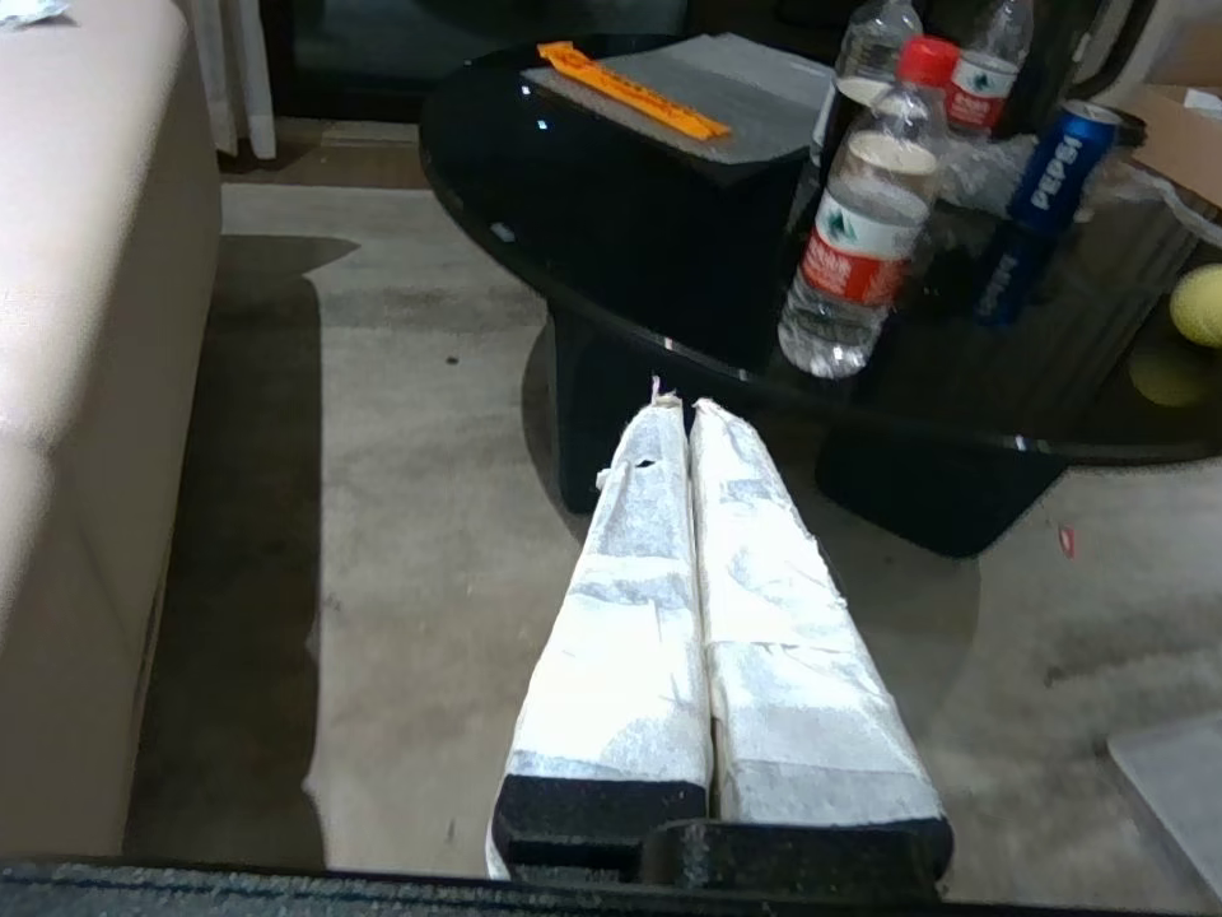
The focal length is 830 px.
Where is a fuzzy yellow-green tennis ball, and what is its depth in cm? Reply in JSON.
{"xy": [1220, 297], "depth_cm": 67.1}
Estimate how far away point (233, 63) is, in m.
1.545
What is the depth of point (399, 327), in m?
1.298
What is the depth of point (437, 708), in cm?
82.3
